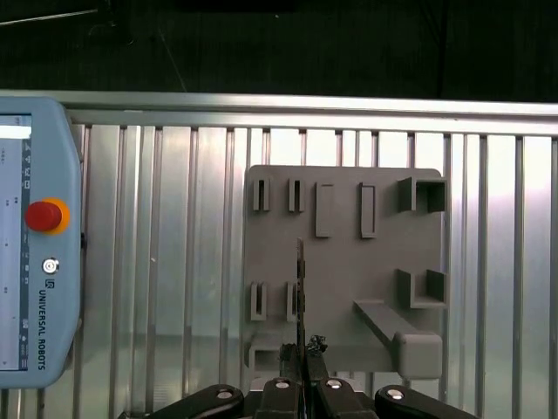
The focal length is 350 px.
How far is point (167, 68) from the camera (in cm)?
114.1
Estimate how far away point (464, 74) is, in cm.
113.2
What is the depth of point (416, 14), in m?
1.144
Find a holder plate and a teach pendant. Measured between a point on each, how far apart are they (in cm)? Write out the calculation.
Holder plate: pixel (340, 263), depth ≈ 36.6 cm
Teach pendant: pixel (35, 253), depth ≈ 34.2 cm
Offset across the image ≈ 30.9 cm
Depth offset = 36.6 − 34.2 = 2.4 cm
Total distance = √(offset across the image² + depth offset²) = √(30.9² + 2.4²) = 31.0 cm
